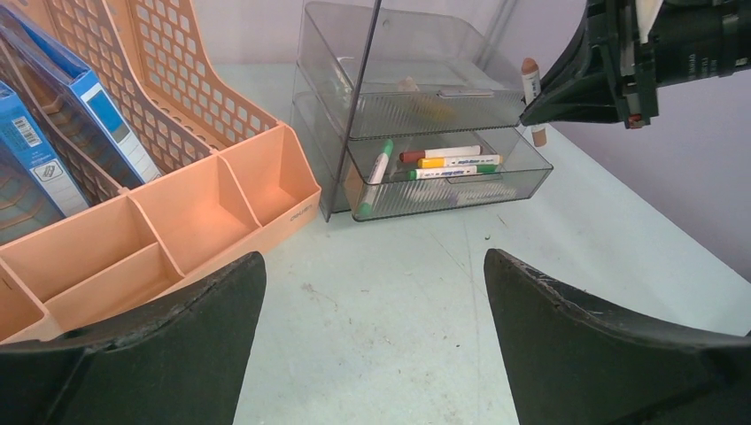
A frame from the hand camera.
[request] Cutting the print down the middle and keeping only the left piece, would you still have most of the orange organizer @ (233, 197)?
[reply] yes
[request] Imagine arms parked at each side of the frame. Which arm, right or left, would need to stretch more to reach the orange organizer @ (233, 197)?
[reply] right
